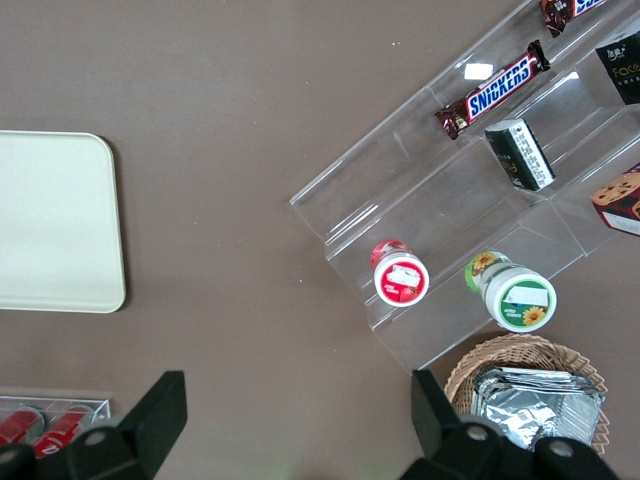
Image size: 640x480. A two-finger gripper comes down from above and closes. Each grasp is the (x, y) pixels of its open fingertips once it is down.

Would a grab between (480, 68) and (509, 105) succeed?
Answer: Yes

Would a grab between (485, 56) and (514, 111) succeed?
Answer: Yes

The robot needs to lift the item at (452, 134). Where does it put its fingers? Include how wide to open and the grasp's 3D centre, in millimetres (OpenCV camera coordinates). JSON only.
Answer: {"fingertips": [[480, 71], [505, 105]], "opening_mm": 55, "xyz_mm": [214, -193, 487]}

